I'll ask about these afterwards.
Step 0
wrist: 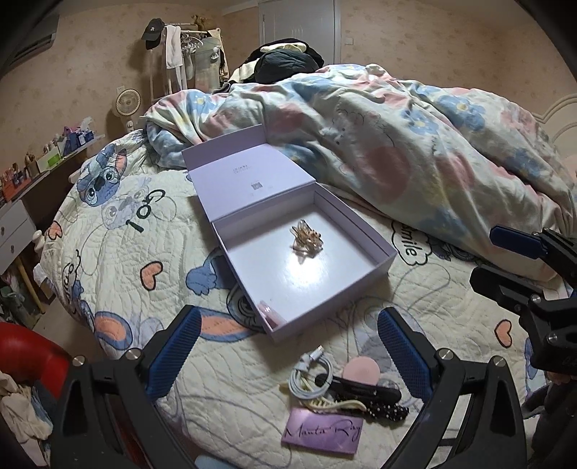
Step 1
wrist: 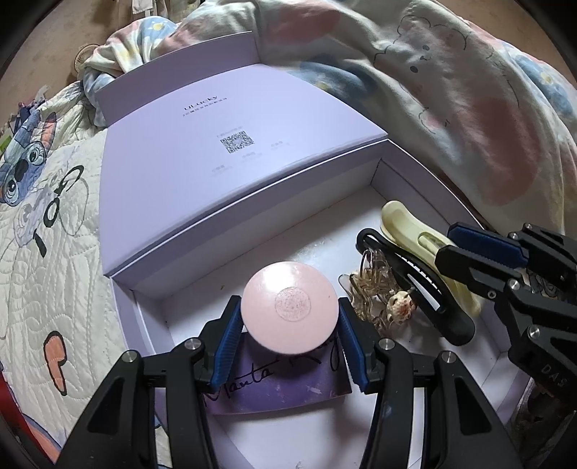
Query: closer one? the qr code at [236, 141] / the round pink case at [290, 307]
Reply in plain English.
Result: The round pink case is nearer the lens.
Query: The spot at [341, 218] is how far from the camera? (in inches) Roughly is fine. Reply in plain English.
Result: The depth is 7 inches.
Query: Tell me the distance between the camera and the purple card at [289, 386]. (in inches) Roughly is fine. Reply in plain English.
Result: The camera is 4 inches from the purple card at [289, 386].
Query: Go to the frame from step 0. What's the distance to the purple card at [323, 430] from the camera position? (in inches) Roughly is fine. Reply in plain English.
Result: 7 inches, roughly.
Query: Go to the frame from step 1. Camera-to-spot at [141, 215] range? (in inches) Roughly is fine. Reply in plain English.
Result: Estimated at 4 inches.
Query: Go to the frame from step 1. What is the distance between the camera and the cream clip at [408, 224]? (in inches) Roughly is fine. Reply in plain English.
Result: Roughly 5 inches from the viewpoint.
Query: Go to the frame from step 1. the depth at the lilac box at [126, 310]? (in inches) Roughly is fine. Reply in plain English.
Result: Roughly 4 inches from the viewpoint.
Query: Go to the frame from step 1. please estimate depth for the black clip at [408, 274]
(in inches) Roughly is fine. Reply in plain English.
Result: Close to 5 inches.
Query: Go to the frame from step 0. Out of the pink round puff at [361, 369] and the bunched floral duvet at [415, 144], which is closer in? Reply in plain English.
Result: The pink round puff sits closer.
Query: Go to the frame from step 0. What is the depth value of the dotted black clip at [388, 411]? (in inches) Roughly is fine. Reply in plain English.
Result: The camera is 8 inches from the dotted black clip at [388, 411].
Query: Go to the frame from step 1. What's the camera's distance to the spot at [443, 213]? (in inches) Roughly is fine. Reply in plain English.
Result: Close to 6 inches.
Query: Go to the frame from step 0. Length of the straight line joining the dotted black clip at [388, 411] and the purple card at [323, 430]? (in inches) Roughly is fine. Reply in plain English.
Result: Somewhere around 3 inches.
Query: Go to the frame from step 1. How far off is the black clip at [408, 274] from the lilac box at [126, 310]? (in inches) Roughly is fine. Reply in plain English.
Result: Estimated: 7 inches.
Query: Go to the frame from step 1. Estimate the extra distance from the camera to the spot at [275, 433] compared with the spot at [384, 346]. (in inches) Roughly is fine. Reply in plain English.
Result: By about 1 inch.
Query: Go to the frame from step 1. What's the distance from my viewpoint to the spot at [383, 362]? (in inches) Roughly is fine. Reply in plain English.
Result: Maybe 3 inches.
